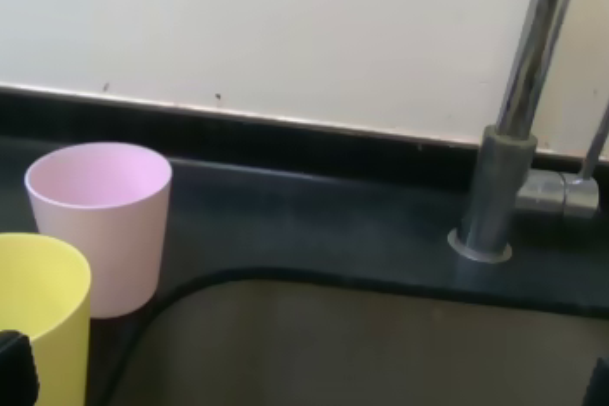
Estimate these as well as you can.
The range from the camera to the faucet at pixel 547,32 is 14.2 inches.
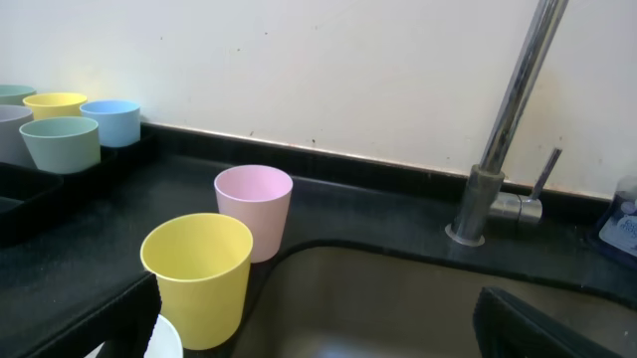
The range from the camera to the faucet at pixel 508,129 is 13.9 inches.
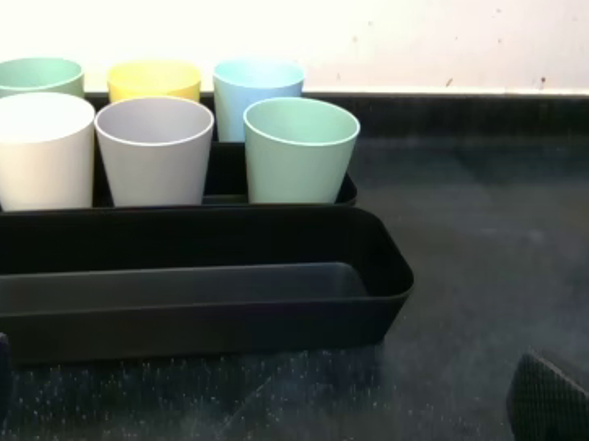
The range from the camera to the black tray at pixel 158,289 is 12.8 inches.
